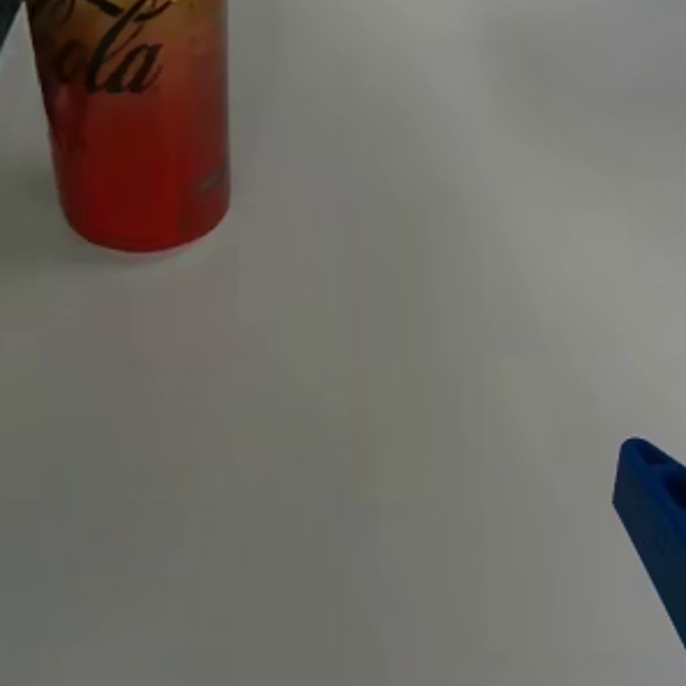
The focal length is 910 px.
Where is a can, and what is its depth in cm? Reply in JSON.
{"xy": [125, 12], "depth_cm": 26.6}
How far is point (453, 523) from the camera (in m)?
0.258
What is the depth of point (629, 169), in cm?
39.6
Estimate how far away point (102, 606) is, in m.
0.230
